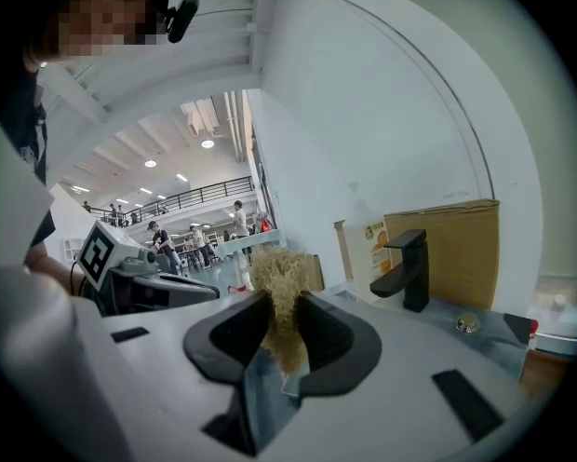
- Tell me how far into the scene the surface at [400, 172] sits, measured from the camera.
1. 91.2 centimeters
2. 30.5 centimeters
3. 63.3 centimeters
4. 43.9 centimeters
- 2
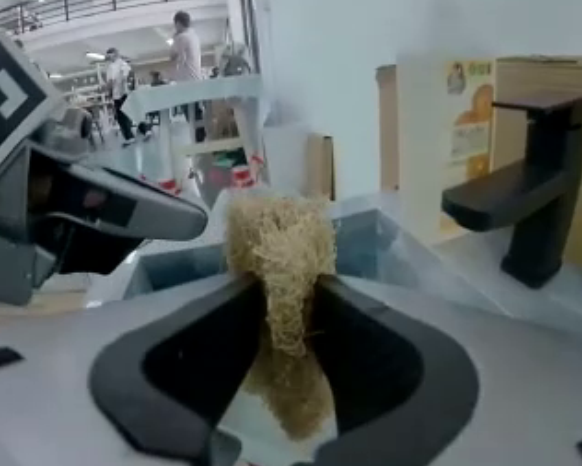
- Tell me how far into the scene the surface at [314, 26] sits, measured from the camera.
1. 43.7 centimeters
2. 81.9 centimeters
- 2
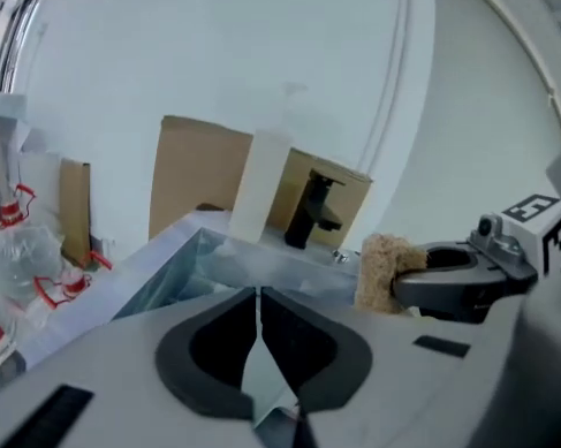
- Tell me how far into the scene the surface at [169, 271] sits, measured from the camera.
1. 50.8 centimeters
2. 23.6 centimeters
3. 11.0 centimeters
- 2
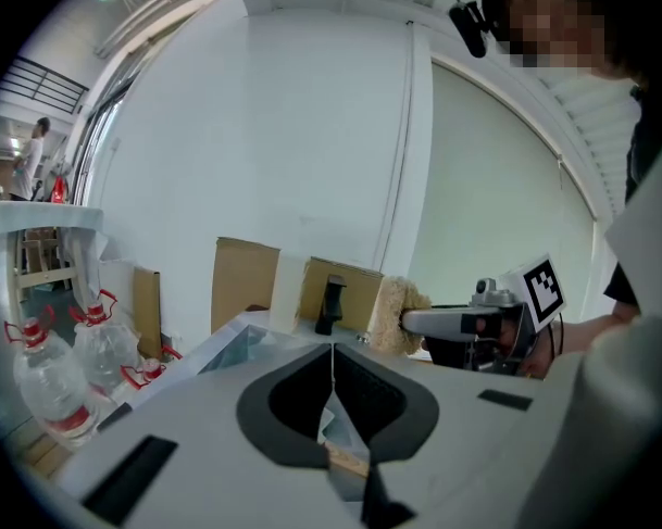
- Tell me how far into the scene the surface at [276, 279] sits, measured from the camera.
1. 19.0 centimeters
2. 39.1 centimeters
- 2
